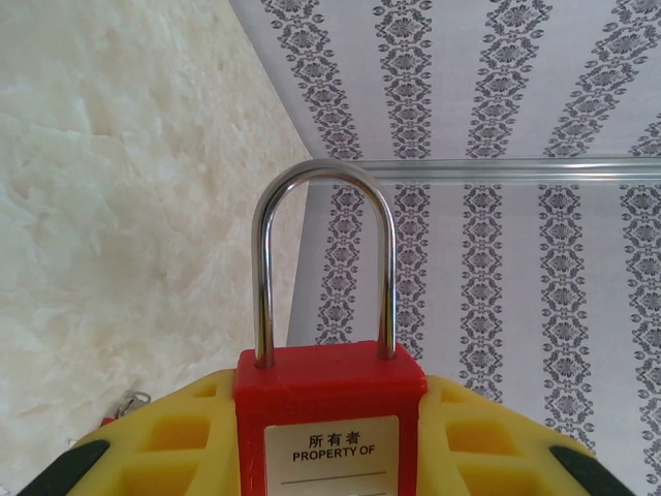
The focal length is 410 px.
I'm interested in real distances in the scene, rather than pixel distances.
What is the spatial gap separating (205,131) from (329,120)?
32.3 cm

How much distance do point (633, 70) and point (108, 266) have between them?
0.674 meters

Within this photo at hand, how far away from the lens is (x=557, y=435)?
0.067m

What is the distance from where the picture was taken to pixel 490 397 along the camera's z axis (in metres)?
0.687

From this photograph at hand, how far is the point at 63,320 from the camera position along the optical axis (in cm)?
28.5

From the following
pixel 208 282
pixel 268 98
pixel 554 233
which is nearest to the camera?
pixel 208 282

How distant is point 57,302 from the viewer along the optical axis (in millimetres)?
279

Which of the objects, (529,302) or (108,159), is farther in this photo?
(529,302)

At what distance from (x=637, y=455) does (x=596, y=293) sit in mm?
250

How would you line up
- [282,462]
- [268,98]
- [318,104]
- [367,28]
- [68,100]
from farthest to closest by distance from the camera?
[318,104]
[268,98]
[367,28]
[68,100]
[282,462]

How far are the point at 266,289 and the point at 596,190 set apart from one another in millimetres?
839

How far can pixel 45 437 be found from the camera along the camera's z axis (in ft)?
0.902

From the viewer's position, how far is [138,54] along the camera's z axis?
1.131 feet

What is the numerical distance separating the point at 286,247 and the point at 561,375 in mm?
510

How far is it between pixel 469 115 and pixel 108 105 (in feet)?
1.798

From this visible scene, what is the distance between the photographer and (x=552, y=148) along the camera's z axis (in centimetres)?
71.9

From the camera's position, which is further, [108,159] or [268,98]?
[268,98]

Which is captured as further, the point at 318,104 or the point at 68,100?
the point at 318,104

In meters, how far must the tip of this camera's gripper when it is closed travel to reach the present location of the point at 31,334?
0.256

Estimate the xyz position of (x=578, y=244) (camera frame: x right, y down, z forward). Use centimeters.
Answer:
(45.7, -1.3, 72.1)

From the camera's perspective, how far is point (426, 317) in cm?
75.1

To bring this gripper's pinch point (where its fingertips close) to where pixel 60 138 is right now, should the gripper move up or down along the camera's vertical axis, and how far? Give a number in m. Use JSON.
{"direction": "up", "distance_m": 0.112}

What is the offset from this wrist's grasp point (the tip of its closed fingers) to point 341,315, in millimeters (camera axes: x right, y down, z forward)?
(34, 90, 696)

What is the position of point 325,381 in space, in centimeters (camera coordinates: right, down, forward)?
(0.0, 2.6, 8.0)

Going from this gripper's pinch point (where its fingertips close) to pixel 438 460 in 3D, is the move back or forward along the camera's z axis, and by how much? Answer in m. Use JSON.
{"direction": "back", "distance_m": 0.029}

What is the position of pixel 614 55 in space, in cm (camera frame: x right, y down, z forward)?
(37.4, -25.2, 51.7)

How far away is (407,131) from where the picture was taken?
2.392 feet
